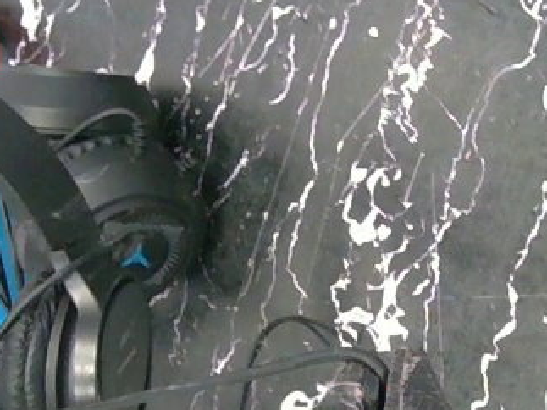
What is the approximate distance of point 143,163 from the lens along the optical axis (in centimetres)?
40.7

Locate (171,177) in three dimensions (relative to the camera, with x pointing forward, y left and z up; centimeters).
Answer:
(41.6, 5.2, 1.4)

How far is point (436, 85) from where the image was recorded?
365mm

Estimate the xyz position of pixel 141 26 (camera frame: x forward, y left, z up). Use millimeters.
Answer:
(500, 79, 111)

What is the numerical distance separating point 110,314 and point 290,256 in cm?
14.7

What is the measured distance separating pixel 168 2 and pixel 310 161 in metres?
0.148

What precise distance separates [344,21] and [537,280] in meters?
0.173

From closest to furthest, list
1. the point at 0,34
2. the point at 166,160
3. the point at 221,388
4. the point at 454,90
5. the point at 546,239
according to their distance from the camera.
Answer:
the point at 546,239
the point at 454,90
the point at 166,160
the point at 221,388
the point at 0,34

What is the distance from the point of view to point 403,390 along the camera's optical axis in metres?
0.109

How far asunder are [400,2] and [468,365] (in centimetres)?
18.7

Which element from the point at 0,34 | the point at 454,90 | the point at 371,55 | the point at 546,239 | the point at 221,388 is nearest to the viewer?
the point at 546,239

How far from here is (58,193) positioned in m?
0.279

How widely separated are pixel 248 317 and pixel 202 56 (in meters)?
0.158

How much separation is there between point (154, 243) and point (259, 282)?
2.44 inches

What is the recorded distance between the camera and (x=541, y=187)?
0.327 meters

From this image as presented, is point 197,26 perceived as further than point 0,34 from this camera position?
No

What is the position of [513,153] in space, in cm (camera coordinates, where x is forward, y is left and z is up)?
(33.7, -11.3, 2.5)

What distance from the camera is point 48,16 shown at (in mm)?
559

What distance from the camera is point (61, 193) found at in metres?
0.279

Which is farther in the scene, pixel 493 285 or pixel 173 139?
pixel 173 139

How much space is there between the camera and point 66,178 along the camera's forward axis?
0.927ft

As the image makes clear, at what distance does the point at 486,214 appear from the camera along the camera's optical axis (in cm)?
34.4

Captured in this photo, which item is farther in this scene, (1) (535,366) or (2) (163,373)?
(2) (163,373)
